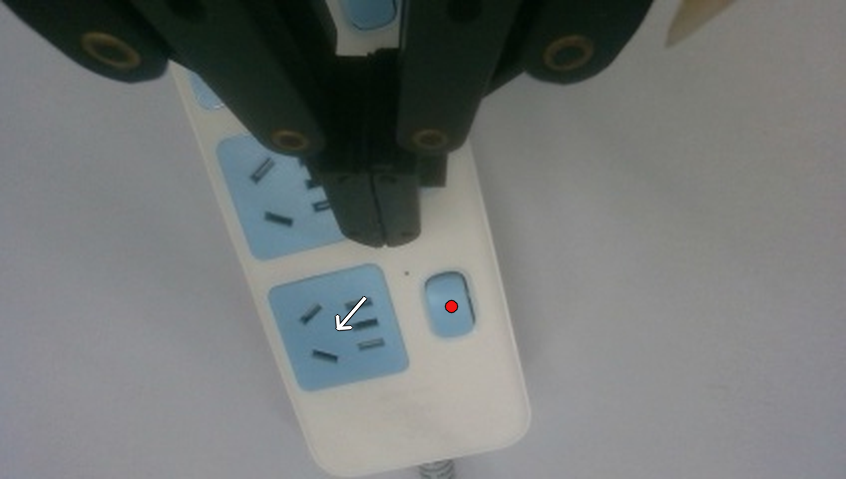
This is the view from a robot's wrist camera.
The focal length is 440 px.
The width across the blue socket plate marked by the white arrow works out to 3.3 centimeters.
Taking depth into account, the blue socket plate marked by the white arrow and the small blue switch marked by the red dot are 3.3 centimeters apart.
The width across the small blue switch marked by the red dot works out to 1.2 centimeters.
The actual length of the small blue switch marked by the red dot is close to 1.8 centimeters.
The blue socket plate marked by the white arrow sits 12.3 centimeters from the camera.
